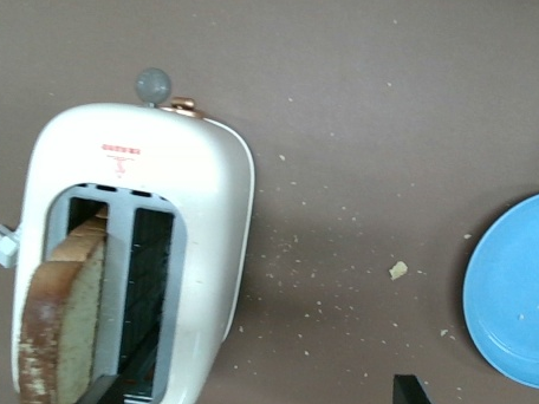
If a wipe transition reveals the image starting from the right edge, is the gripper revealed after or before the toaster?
before
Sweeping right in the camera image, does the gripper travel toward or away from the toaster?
away from
